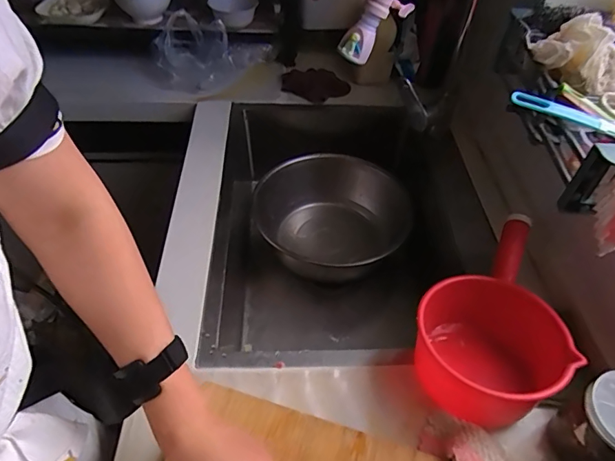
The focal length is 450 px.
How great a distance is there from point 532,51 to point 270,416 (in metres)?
0.575

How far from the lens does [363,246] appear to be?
958mm

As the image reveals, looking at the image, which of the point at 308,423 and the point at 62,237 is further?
the point at 308,423

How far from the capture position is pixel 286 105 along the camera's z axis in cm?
97.6

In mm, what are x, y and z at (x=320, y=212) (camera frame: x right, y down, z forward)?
(30, -38, 1006)

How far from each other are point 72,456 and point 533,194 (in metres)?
0.799

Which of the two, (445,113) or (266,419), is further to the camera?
(445,113)

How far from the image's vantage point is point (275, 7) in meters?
1.078

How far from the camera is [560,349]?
530 millimetres

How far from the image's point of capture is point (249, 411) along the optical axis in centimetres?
48.3

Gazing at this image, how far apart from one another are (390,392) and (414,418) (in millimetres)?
39

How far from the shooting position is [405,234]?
0.957 m

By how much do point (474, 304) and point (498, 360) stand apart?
0.078 metres

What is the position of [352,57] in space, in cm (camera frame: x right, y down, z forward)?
(6.8, -26.0, 67.9)

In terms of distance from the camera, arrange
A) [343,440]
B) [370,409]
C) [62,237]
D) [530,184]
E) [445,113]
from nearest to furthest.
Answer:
1. [62,237]
2. [343,440]
3. [370,409]
4. [530,184]
5. [445,113]

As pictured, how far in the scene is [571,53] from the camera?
567 millimetres

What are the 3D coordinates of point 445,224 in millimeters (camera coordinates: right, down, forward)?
(283, -11, 907)

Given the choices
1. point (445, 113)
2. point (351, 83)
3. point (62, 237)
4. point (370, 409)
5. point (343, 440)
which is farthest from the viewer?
point (351, 83)

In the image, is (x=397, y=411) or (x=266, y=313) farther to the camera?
(x=266, y=313)

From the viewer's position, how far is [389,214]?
38.35 inches

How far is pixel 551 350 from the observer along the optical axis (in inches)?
21.05

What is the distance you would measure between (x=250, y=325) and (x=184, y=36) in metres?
0.672

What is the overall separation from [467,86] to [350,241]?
38.2 cm
